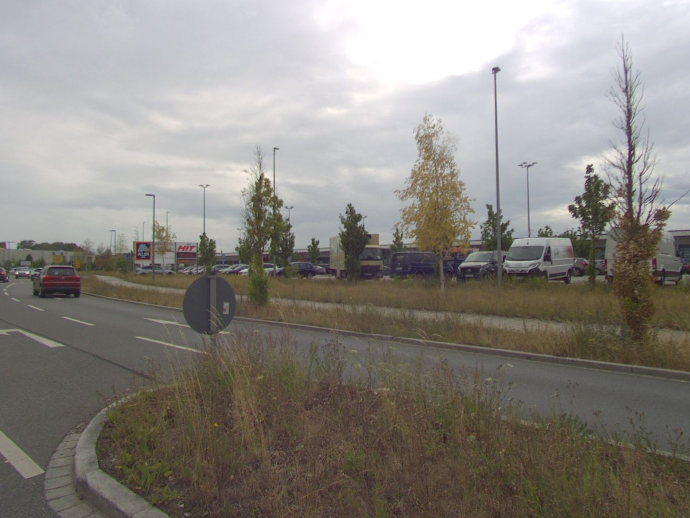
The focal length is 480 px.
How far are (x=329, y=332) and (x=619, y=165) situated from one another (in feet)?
22.8

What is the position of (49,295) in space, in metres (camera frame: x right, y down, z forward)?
(-14.60, 1.76, 23.53)

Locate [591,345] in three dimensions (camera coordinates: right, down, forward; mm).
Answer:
(4277, 1451, 8521)

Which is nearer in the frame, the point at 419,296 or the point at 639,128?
the point at 639,128

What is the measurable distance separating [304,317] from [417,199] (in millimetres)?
7762

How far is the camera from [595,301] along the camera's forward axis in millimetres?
16879

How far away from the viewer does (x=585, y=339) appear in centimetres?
874

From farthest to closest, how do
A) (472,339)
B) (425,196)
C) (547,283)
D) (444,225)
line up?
1. (547,283)
2. (425,196)
3. (444,225)
4. (472,339)

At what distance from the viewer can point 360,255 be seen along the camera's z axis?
31281mm

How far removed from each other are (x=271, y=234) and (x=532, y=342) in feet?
30.9

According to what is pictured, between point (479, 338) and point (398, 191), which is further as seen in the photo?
point (398, 191)

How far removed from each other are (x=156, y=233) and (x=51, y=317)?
30.5 metres

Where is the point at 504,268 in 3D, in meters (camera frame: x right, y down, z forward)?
(8.08, 0.47, 24.72)

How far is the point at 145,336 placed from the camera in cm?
1041

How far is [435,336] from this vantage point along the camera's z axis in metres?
10.4

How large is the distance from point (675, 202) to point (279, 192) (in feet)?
36.4

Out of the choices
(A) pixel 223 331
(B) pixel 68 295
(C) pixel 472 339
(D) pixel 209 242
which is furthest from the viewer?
(D) pixel 209 242

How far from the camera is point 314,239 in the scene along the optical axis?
78.5m

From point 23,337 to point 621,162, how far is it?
12108mm

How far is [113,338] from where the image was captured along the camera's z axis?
33.0 ft

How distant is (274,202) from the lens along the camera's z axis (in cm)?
1621

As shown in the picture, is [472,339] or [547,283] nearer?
[472,339]

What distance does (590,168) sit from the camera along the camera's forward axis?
18.7 m
